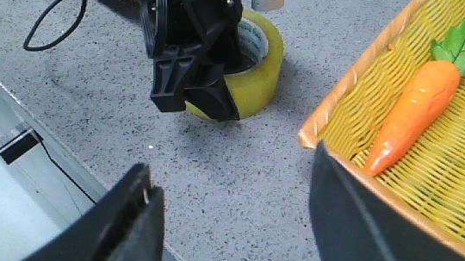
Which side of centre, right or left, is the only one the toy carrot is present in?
right

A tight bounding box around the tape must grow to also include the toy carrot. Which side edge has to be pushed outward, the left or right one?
right

